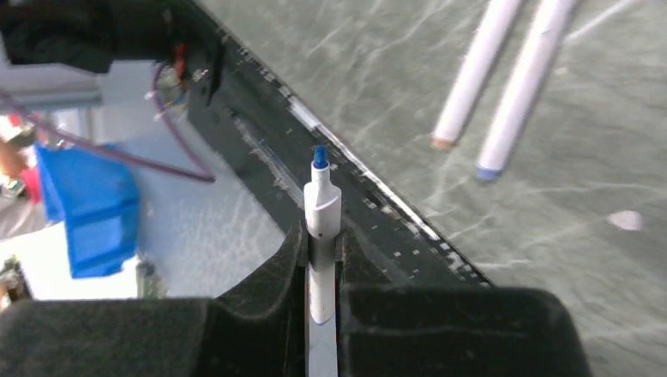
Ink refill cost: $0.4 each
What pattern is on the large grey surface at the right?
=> Marbled, with pale veins
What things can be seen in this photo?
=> White pens, a tabletop, gripper fingers, a blue object, a cable
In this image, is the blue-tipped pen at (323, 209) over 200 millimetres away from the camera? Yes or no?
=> No
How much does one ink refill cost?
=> $0.4
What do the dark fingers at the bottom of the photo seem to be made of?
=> Black plastic or rubber
